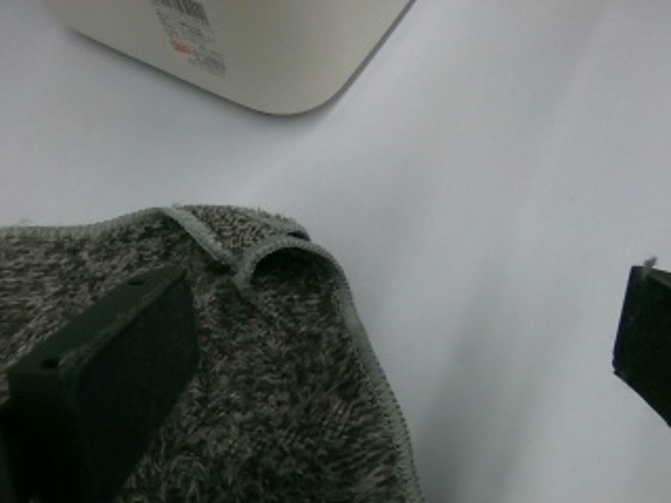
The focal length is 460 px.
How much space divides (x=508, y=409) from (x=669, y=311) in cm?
9.3

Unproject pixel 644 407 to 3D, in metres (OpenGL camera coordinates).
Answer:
(0.110, -0.055, -0.153)

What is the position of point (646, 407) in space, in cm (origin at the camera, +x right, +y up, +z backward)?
(11.0, -5.5, -15.3)

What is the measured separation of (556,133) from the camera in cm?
20.4

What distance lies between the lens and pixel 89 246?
17.7 cm

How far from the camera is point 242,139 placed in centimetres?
21.4

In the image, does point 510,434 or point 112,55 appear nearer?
point 510,434

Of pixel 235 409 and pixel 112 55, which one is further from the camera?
pixel 112 55

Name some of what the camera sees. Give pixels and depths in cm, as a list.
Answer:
- grey cloth (267, 386): 13.1 cm

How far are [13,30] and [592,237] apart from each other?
0.308 metres

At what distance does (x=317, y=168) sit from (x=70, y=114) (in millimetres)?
125

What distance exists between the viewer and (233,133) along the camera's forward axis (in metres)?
0.215

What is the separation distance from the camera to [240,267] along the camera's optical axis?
0.137m

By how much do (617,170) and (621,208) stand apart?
0.064 feet

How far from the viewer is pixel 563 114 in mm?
208

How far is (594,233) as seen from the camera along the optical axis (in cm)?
18.2

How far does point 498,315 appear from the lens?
17.1 cm

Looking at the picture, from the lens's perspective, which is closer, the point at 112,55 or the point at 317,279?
the point at 317,279
